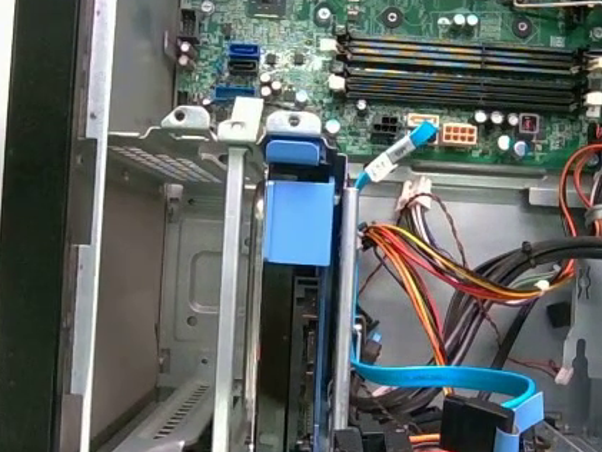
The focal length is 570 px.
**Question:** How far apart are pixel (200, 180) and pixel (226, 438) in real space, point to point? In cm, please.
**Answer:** 16.8 centimetres

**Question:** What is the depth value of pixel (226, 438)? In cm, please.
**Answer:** 18.2 centimetres

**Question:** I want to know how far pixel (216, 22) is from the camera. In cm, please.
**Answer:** 32.7 centimetres

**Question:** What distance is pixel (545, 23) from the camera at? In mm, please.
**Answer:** 320 millimetres

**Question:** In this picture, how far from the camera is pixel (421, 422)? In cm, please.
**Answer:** 26.6 centimetres

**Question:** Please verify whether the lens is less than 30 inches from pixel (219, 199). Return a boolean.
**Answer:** true

